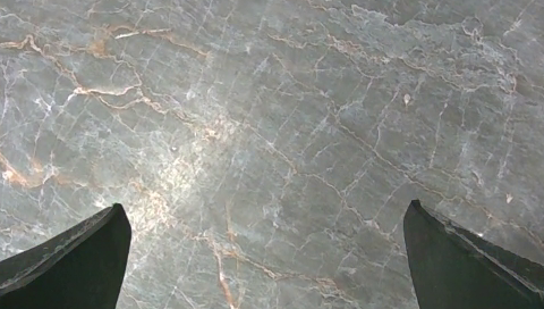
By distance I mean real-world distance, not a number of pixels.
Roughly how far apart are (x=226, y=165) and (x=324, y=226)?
0.064 meters

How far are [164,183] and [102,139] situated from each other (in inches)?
1.83

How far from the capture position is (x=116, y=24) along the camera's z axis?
29.2cm

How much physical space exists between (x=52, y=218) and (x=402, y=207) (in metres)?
0.198

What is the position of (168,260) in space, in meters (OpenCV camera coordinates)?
(-0.058, 0.059, 0.271)

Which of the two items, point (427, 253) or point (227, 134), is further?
point (227, 134)

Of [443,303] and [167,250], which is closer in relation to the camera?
[443,303]

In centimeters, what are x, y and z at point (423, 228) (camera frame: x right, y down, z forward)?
(4.1, 2.0, 13.1)

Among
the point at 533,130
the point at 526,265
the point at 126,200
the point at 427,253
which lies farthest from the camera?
the point at 126,200

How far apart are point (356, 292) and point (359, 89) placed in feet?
0.355

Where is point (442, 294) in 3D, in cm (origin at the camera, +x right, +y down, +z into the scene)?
(4.1, 3.4, 11.7)

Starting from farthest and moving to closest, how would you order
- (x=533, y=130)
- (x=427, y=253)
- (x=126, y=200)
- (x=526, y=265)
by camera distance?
(x=126, y=200), (x=533, y=130), (x=427, y=253), (x=526, y=265)

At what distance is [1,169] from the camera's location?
290 millimetres

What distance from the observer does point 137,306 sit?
0.270 m

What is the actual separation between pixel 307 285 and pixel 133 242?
0.100 meters

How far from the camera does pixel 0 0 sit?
0.304 meters

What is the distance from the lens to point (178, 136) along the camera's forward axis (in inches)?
10.95

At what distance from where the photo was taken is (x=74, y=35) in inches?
11.58

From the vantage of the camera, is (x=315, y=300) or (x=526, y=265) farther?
(x=315, y=300)

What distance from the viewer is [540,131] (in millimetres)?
252

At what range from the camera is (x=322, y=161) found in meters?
0.266

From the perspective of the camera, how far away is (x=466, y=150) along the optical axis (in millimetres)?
256

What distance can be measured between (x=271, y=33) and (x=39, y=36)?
0.469 feet
